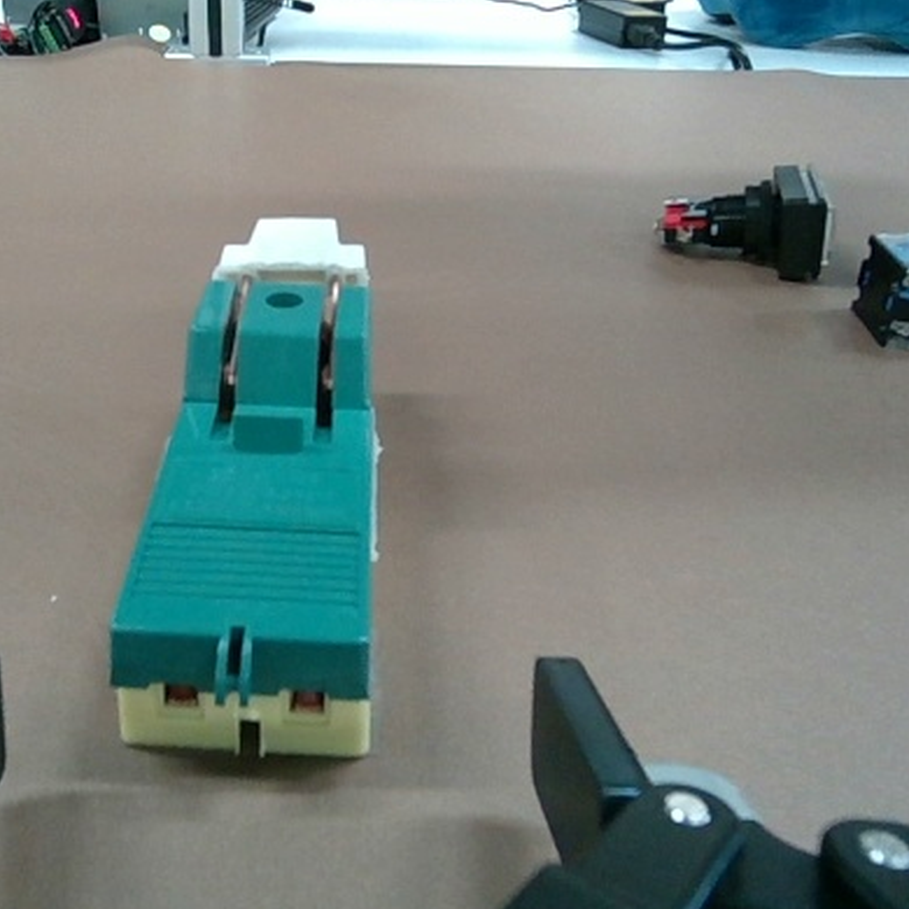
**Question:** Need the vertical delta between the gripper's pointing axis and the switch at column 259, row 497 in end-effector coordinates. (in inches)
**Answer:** 1.4 inches up.

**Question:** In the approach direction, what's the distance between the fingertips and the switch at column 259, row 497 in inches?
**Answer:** About 0.5 inches.

